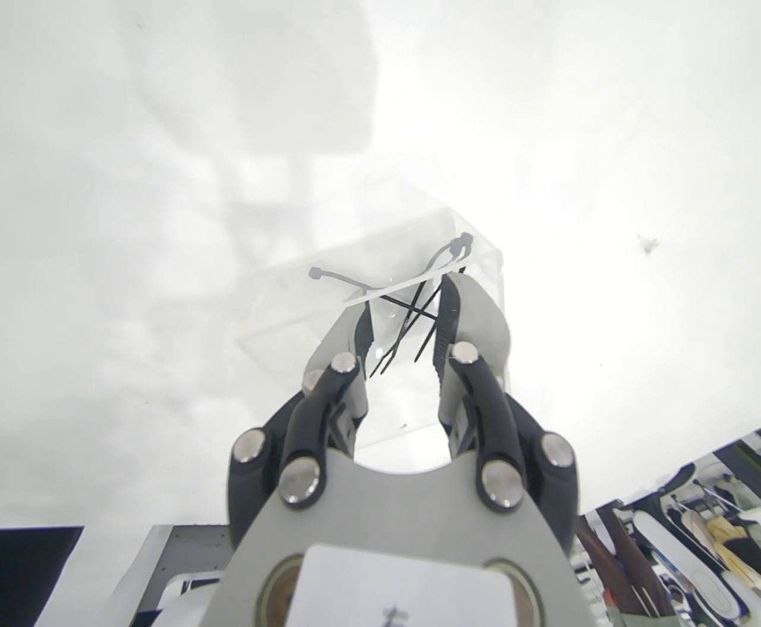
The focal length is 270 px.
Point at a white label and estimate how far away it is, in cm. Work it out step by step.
Location: (345, 586)
Endpoints: (296, 585), (511, 585)
Size in pixels = 511 - 296 = 215 px
Physical size ≈ 3.5 cm
Depth = focal length × physical size / size in pixels = 270 × 3.5 / 215 = 4.4 cm
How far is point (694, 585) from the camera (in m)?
1.680
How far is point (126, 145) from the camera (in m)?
0.086
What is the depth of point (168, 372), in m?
0.142
